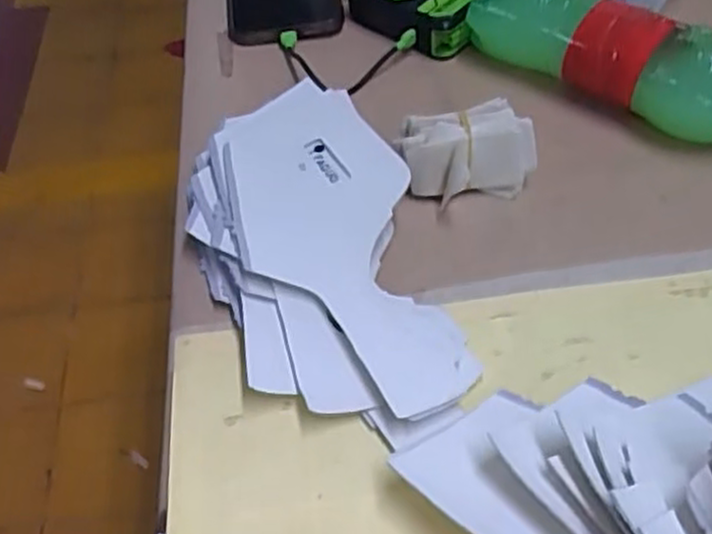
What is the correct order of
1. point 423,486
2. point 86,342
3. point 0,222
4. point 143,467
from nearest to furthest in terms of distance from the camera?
point 423,486 → point 143,467 → point 86,342 → point 0,222

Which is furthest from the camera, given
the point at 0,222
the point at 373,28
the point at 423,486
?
the point at 0,222

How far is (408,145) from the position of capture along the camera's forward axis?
0.409 meters

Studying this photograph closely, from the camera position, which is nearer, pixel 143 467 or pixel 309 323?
pixel 309 323

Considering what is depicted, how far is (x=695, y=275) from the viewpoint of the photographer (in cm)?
38.2

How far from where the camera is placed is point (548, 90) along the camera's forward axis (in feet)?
1.575

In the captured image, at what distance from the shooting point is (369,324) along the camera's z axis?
1.184 ft

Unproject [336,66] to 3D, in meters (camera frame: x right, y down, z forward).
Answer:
(-0.013, -0.141, 0.540)

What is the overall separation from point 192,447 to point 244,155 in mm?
162

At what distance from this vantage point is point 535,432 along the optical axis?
0.312 meters

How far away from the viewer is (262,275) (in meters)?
0.368

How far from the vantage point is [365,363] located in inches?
13.64

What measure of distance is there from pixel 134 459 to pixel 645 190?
0.900 metres

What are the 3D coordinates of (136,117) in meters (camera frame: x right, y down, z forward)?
(-0.472, -0.322, 1.645)

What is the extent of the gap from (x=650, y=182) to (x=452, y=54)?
0.159 meters

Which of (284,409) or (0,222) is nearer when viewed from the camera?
(284,409)

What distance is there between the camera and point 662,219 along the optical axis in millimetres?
406

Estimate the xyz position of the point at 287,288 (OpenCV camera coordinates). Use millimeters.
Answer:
(-33, 10, 365)

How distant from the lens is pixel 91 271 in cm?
132.8

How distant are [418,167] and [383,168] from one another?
19 millimetres

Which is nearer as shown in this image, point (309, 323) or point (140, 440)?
point (309, 323)

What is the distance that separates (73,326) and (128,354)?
0.126 meters

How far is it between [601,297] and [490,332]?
0.058 metres
